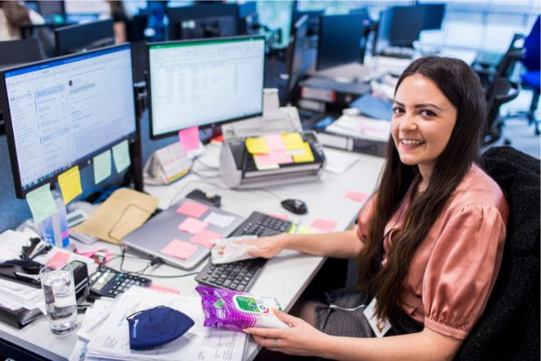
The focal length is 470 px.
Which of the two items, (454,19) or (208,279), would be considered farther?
(454,19)

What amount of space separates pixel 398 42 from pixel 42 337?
3.74 metres

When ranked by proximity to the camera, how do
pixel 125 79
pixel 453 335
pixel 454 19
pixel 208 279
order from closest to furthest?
pixel 453 335 < pixel 208 279 < pixel 125 79 < pixel 454 19

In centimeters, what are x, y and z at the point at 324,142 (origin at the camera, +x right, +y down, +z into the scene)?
(26, -19, 232)

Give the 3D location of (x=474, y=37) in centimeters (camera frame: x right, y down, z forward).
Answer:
(272, -191, 630)

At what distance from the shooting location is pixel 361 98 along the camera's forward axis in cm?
266

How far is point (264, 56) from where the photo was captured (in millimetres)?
1867

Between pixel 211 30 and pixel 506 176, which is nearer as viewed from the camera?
pixel 506 176

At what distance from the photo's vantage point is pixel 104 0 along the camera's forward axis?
500 cm

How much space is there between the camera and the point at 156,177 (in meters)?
1.83

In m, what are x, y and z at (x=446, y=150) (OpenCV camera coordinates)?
(0.42, -0.07, 1.13)

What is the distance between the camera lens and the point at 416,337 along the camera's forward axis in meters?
1.04

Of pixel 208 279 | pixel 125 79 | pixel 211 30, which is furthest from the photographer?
pixel 211 30

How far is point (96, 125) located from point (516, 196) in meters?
1.12

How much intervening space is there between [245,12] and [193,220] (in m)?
2.57

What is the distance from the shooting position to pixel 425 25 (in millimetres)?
4504

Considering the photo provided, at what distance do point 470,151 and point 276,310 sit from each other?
23.2 inches

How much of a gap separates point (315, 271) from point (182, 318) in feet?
1.54

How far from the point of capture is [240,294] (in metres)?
1.12

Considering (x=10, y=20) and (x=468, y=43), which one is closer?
(x=10, y=20)

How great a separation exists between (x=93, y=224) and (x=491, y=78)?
3.92 m

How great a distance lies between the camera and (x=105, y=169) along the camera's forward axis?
1.48 metres

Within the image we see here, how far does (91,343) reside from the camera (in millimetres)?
978
